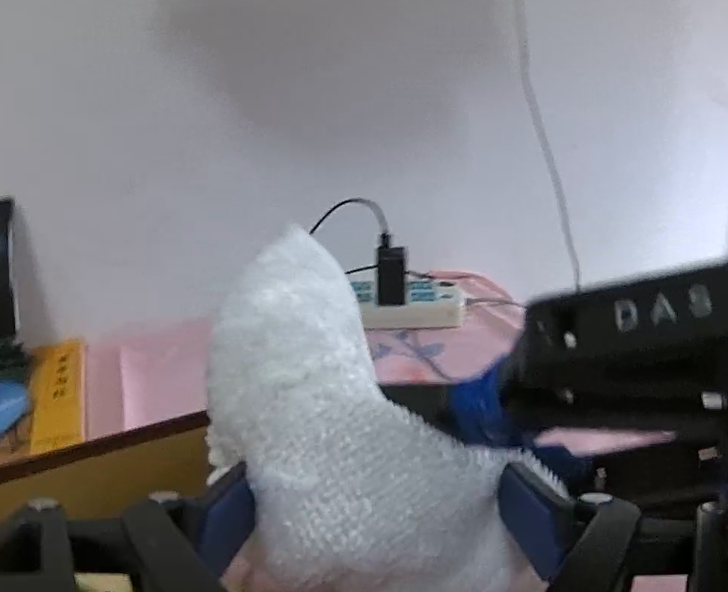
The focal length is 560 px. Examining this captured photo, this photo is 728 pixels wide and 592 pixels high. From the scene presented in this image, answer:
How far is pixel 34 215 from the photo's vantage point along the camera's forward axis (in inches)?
21.80

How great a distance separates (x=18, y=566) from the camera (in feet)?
0.241

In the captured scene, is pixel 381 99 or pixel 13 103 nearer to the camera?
pixel 13 103

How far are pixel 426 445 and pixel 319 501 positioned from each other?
0.030m

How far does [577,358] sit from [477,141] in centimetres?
73.8

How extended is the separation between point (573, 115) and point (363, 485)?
0.870 m

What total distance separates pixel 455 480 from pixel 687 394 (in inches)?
2.41

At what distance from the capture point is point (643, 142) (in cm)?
94.6

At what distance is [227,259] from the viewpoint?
681 mm

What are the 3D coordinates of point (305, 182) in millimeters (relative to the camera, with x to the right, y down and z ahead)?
(-74, -144, 695)

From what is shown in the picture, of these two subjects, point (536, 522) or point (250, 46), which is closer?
point (536, 522)

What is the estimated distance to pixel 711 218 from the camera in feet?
3.726

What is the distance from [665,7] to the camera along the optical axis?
0.860m

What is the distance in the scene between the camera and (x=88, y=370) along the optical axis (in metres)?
0.568

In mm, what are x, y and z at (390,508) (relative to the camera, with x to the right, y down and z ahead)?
(6, 52, 129)

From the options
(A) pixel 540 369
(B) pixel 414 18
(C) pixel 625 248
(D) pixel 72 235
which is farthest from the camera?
(C) pixel 625 248

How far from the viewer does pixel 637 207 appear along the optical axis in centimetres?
99.5

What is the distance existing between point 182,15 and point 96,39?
102 millimetres

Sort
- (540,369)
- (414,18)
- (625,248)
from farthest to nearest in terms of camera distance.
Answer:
(625,248) → (414,18) → (540,369)

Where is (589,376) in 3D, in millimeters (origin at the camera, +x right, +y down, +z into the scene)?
(43, 15, 101)

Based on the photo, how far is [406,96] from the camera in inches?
28.10

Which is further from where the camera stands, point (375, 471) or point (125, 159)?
point (125, 159)

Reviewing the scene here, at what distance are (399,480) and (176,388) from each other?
1.504ft
